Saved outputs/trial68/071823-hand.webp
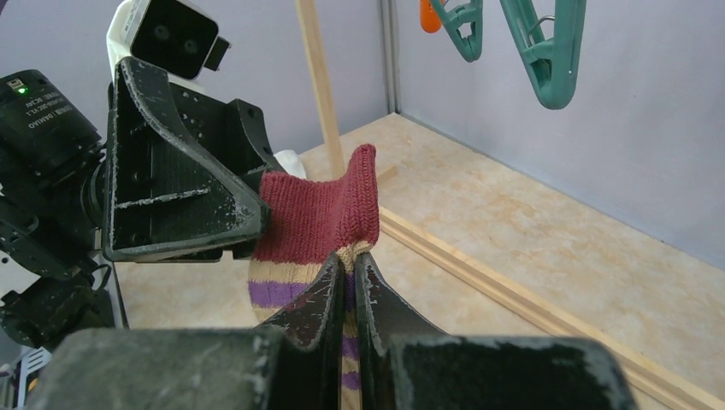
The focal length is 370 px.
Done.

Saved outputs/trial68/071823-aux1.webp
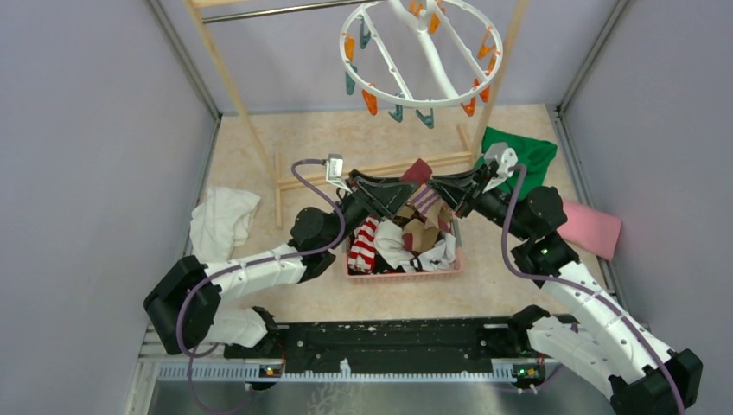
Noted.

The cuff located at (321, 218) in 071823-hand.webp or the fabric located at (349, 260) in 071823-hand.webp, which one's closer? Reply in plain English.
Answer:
Of the fabric located at (349, 260) in 071823-hand.webp and the cuff located at (321, 218) in 071823-hand.webp, the one in front from the camera's view is the fabric.
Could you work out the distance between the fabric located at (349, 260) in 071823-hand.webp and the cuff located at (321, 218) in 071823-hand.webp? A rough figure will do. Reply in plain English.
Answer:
The segment joining the fabric located at (349, 260) in 071823-hand.webp and the cuff located at (321, 218) in 071823-hand.webp has a length of 4cm.
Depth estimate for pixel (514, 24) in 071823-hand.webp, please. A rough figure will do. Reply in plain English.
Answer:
Seen from the camera, pixel (514, 24) in 071823-hand.webp lies at a depth of 15cm.
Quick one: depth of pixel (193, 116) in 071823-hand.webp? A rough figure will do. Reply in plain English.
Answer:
Along the camera's viewing axis, pixel (193, 116) in 071823-hand.webp is 21cm out.
